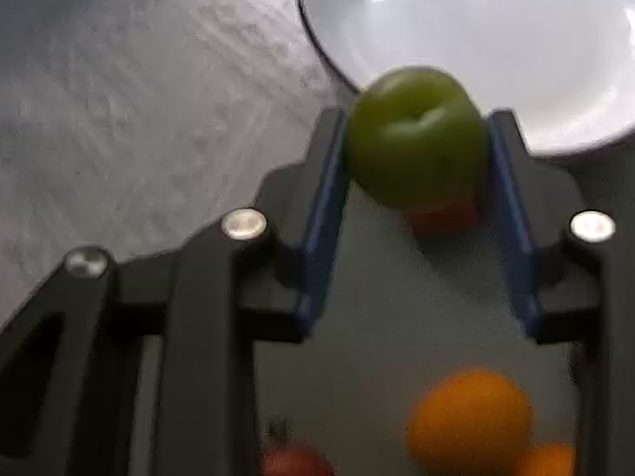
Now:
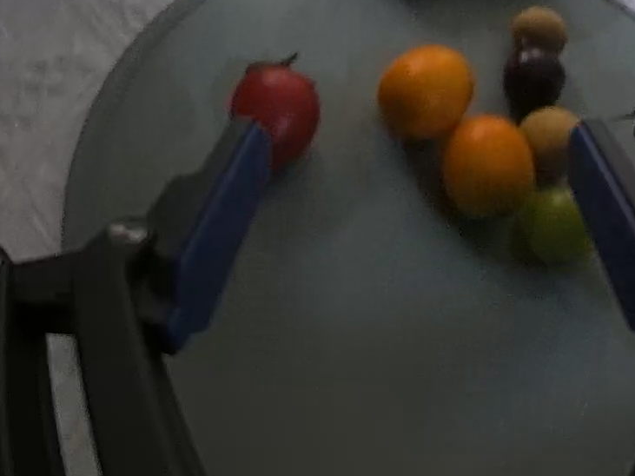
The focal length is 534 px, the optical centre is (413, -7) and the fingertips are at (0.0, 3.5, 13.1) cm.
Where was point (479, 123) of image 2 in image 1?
[543, 462]
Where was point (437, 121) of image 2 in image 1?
[488, 467]
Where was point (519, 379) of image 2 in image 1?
out of view
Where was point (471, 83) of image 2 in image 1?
[527, 410]
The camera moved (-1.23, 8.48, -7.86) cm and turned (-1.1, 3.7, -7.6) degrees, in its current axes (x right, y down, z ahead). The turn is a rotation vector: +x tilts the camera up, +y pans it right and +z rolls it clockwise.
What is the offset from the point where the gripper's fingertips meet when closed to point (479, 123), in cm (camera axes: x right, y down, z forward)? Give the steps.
Same point in image 1: (543, 462)
Lens distortion: too large to triangulate
Depth by eye ~ 17.8 cm
Right of the camera ~ 2.3 cm
Down from the camera ~ 4.5 cm
Offset = (right, down, depth) - fingertips = (2.3, 4.5, 17.8) - (0.0, 3.5, 13.1) = (2.3, 1.0, 4.7) cm
If I closed now, would that point be between the fingertips? no
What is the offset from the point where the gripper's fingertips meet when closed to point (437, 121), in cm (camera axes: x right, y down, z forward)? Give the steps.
Same point in image 1: (488, 467)
Lens distortion: too large to triangulate
Depth by eye ~ 18.0 cm
Right of the camera = (x - centre x) * depth / focal length = (437 - 413) * 18.0 / 534 = 0.8 cm
Down from the camera = (y - centre y) * depth / focal length = (121 - (-7)) * 18.0 / 534 = 4.3 cm
Offset = (right, down, depth) - fingertips = (0.8, 4.3, 18.0) - (0.0, 3.5, 13.1) = (0.8, 0.8, 4.9) cm
If I closed now, would that point be between the fingertips? no
